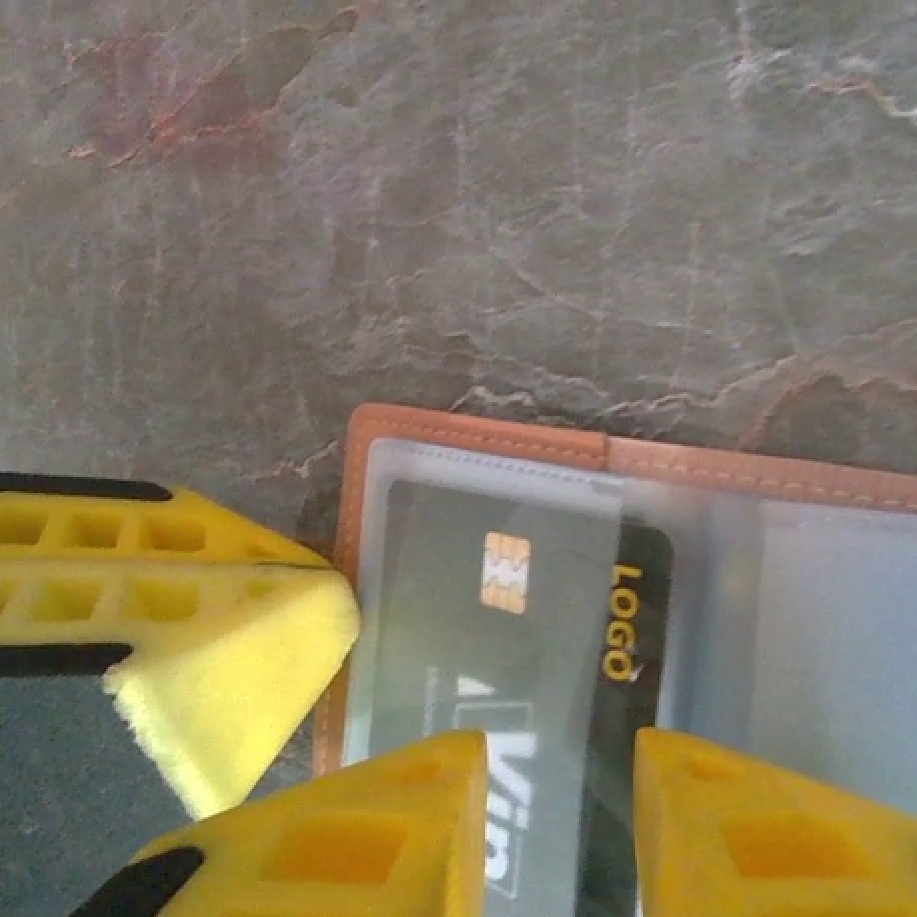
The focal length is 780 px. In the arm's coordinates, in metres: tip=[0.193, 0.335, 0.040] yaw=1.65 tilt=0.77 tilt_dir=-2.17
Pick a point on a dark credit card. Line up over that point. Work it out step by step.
Dark credit card: at (524, 600)
Going straight down, the gripper lands at: (627, 735)
Gap right in the picture ≈ -0.018 m
Gap up in the picture ≈ 0.016 m
Picture right, in the arm's axes = (cos(yaw), sin(yaw)) = (cos(1.65), sin(1.65)) = (-0.079, 0.997)
Picture up, in the arm's axes = (-sin(yaw), cos(yaw)) = (-0.997, -0.079)
Move = gap right × picture right + gap up × picture up = -0.018 × (-0.079, 0.997) + 0.016 × (-0.997, -0.079) = (-0.015, -0.019) m
New position = tip + move = (0.193, 0.335) + (-0.015, -0.019) = (0.178, 0.316) m
Distance to move = √((-0.015)² + (-0.019)²) = 0.024 m
Lined up to begin with (within 0.02 m)? 0.024 ≥ 0.02, so no
